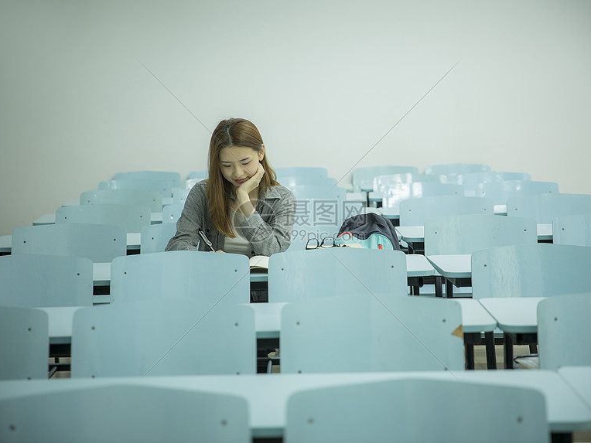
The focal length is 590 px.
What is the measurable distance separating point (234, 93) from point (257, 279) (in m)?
3.73

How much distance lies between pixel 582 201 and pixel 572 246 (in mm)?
1602

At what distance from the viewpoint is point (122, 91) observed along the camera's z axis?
218 inches

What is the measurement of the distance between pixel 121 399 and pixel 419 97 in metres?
5.10

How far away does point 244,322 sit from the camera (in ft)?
4.60

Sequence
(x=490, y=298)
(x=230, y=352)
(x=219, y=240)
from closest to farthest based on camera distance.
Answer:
(x=230, y=352), (x=490, y=298), (x=219, y=240)

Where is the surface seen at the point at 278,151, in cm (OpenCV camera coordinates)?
(-17, -68, 562)

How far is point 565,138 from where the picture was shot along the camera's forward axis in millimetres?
5596

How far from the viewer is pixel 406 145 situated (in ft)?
18.5

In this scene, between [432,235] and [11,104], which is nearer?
[432,235]

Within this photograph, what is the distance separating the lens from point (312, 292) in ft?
6.21

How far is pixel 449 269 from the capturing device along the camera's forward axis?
2.09 metres

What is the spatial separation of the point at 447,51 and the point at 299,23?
1424 millimetres

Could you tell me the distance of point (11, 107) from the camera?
5.49 metres

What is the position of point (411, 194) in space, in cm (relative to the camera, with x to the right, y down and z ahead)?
(79, -18, 398)

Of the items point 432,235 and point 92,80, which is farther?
point 92,80

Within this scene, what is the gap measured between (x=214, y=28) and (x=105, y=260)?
3558 millimetres

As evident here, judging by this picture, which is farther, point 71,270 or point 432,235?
point 432,235

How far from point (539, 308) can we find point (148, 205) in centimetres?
305

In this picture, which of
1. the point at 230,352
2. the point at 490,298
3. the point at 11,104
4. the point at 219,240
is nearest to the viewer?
the point at 230,352

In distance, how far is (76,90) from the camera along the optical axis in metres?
5.52

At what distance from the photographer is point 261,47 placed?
218 inches

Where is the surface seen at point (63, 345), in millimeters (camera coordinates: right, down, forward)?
(-628, 337, 1591)
